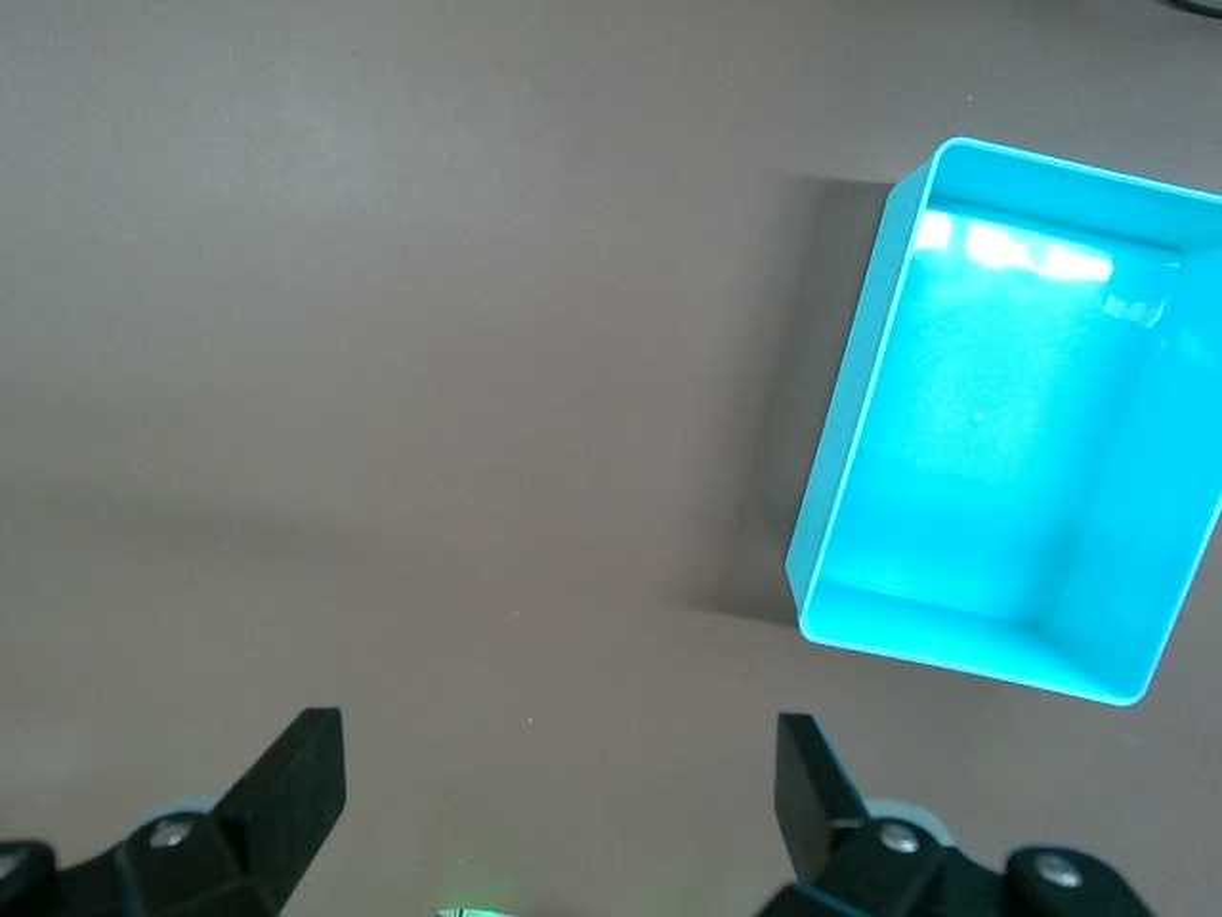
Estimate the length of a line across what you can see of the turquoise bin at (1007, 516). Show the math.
Real size ≈ 31.8 cm
Edges: (971, 670), (1088, 166)
Size in the image = √((1088 - 971)² + (670 - 166)²) = 517 px
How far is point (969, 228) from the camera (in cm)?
52.4
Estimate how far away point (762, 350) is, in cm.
54.8
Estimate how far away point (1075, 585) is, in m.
0.562
